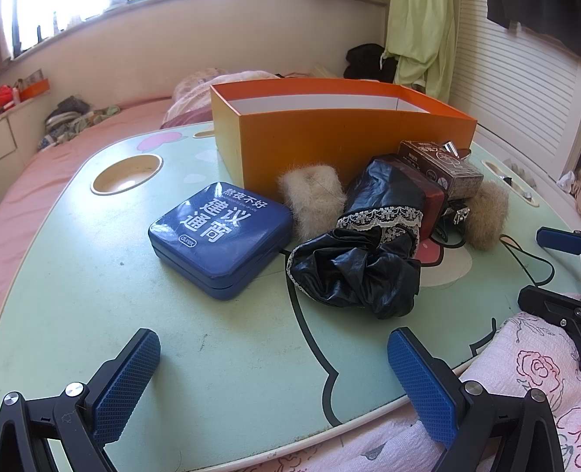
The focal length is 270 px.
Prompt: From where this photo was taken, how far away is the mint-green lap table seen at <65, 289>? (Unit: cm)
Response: ~12.7 centimeters.

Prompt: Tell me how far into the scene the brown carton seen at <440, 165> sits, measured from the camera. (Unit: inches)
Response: ~6.4 inches.

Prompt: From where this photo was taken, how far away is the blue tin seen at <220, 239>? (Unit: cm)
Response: ~13.4 centimeters.

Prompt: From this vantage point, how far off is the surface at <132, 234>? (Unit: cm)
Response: ~16.6 centimeters.

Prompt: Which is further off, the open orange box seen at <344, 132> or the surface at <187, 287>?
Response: The open orange box seen at <344, 132>.

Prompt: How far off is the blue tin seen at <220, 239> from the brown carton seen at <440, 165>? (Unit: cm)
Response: ~15.4 centimeters.

